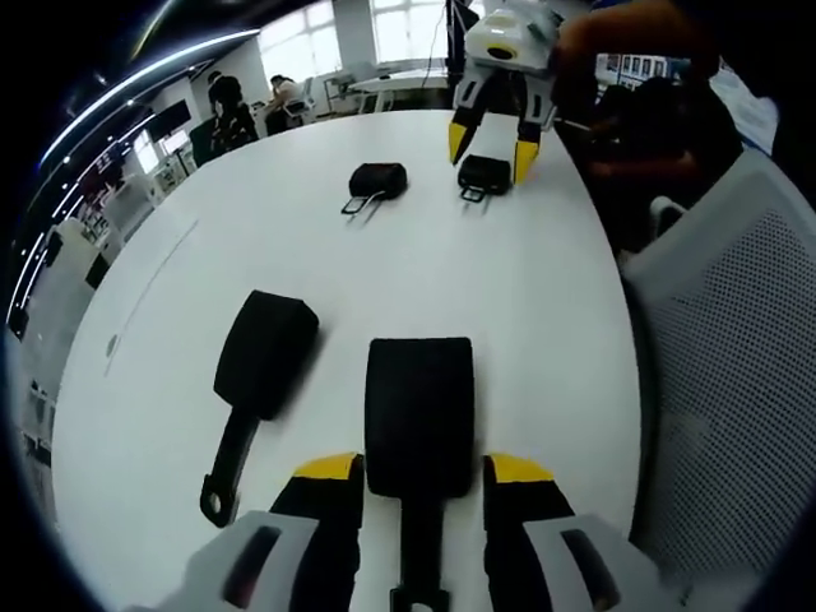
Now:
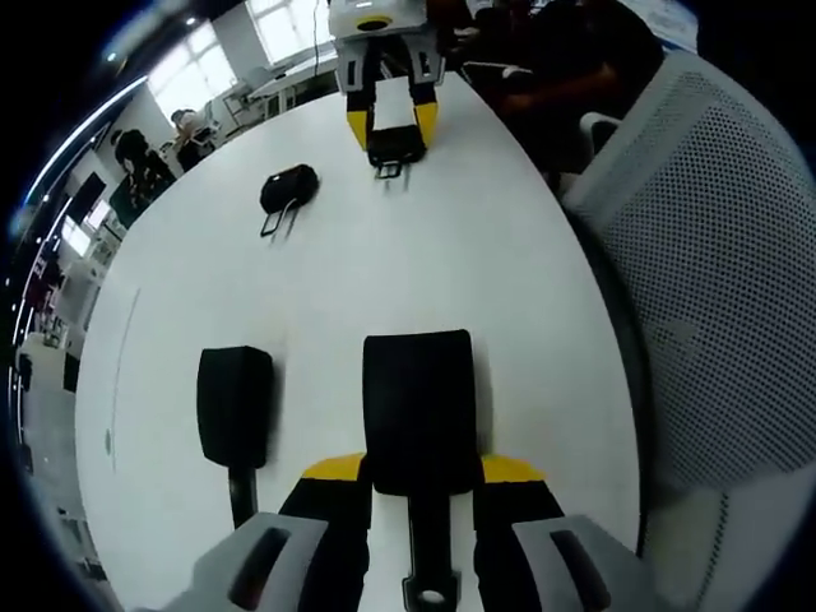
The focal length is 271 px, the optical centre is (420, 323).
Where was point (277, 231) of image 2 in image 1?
[357, 214]
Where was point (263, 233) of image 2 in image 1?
[343, 211]
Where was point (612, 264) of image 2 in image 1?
[649, 341]
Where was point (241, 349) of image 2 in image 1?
[296, 302]
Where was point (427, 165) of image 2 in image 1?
[509, 201]
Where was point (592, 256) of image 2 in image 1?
[633, 329]
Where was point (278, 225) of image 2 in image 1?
[360, 209]
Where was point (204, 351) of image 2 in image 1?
[254, 292]
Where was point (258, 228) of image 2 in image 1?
[339, 205]
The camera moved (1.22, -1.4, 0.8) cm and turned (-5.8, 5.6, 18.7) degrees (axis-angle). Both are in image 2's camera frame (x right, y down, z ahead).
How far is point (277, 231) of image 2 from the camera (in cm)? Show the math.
Same point in image 1: (357, 214)
Lens distortion: too large to triangulate
Depth by eye ≈ 20.9 cm
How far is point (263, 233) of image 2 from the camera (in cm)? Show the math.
Same point in image 1: (343, 211)
Lens distortion: too large to triangulate
Depth by eye ≈ 20.4 cm
